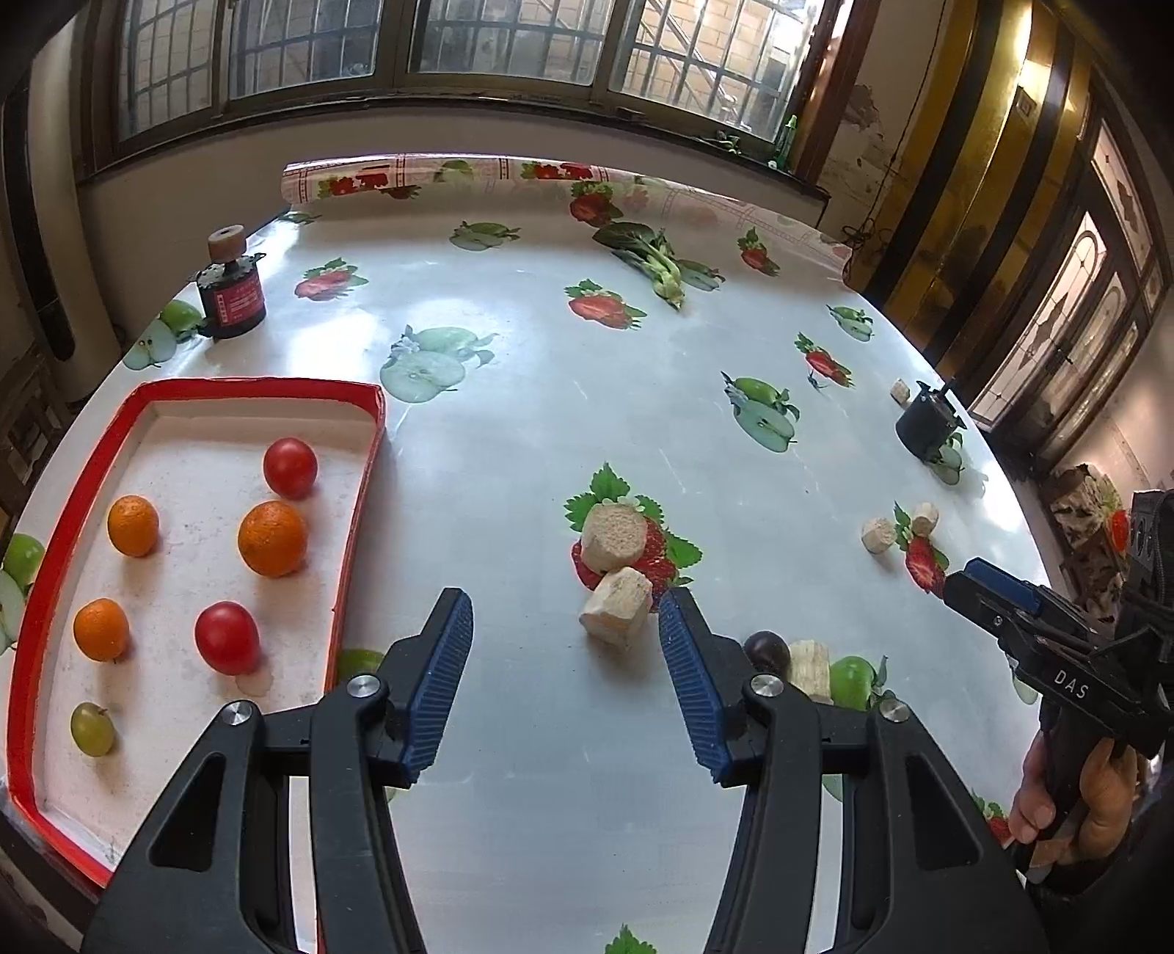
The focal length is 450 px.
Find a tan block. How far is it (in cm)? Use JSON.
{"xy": [616, 616], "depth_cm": 19.1}
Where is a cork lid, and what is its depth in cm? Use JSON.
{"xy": [227, 245], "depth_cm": 24.5}
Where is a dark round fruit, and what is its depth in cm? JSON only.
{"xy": [767, 649], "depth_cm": 19.6}
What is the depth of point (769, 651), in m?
0.196
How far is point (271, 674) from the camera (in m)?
0.161
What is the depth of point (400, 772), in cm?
6.2
